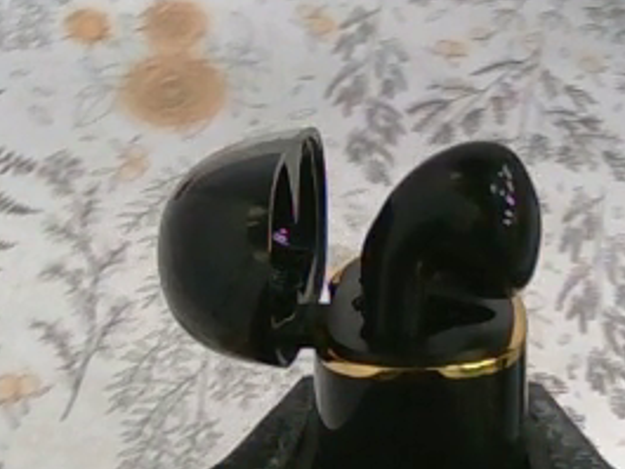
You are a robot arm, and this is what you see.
Is the surface at <119, 170> or is the charging case at <423, 432> the farther one from the camera?
(1) the charging case at <423, 432>
(2) the surface at <119, 170>
Answer:
2
How big is the depth gap between the surface at <430, 102> and the surface at <439, 196>?
(1) 36.2 centimeters
(2) 69.2 centimeters
Answer:
1
Is the surface at <579, 225> in excess of 26 centimeters from the lens?
(1) Yes
(2) No
Answer:
1
What's the range from the camera to the surface at <83, 220>?
(1) 71.1 centimeters
(2) 42.1 centimeters
Answer:
2
Guess how far the surface at <512, 248> is from the lens.
(1) 27.5 centimeters
(2) 16.6 centimeters
(3) 10.1 centimeters
(4) 6.1 centimeters
Answer:
3
what is distance of the surface at <112, 208> to the camera
(1) 42.5 centimeters
(2) 74.1 centimeters
(3) 129.3 centimeters
Answer:
1
If you stretched a string from the surface at <83, 220> straight to the charging case at <423, 432>, how long would it be?
(1) 33.9 centimeters
(2) 119.8 centimeters
(3) 63.7 centimeters
(4) 225.1 centimeters
Answer:
1
